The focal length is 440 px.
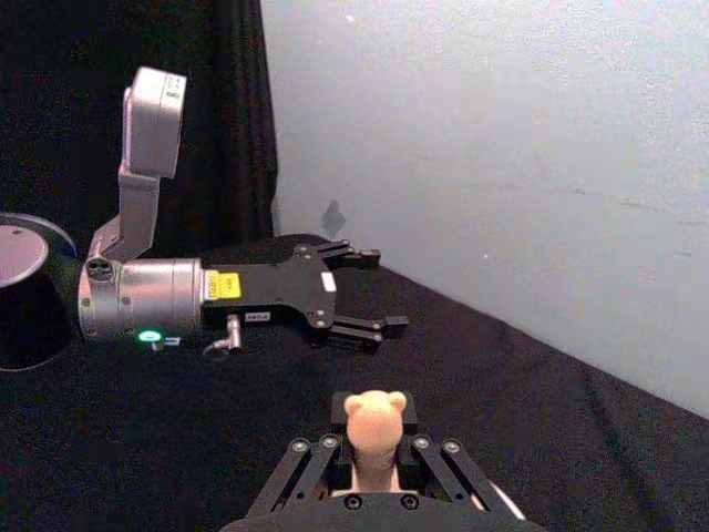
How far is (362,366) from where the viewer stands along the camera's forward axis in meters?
0.468

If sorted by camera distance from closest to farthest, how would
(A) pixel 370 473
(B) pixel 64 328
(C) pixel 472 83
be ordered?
(A) pixel 370 473 < (B) pixel 64 328 < (C) pixel 472 83

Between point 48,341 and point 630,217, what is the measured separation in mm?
486

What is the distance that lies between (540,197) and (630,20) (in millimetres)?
179

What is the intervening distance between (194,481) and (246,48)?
2.606 feet

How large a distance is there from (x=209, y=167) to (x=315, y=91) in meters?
0.292

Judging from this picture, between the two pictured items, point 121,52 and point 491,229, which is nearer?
point 491,229

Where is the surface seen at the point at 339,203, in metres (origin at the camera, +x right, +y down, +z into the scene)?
(-0.022, -0.115, 0.797)

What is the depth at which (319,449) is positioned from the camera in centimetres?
12.8

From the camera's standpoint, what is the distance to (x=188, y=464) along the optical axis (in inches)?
13.41

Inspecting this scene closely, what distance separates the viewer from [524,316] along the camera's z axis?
53.6cm

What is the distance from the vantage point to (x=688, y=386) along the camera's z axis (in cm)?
40.8

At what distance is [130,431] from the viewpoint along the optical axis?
37.2cm

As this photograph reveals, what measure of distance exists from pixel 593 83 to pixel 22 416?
1.998ft

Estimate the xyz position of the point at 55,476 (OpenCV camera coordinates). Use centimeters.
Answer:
(-22.4, 15.9, 32.7)

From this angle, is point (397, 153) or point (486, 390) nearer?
point (486, 390)

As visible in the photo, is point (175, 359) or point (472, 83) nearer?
point (175, 359)

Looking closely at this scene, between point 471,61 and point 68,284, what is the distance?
0.477 meters

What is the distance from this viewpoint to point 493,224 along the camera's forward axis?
54.4cm

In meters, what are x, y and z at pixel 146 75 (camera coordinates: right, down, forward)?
(-0.102, -0.095, 0.215)

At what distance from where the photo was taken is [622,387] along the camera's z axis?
0.431 meters

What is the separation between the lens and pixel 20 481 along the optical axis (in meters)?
0.320

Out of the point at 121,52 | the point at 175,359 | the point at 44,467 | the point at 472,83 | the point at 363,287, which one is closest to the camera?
the point at 44,467
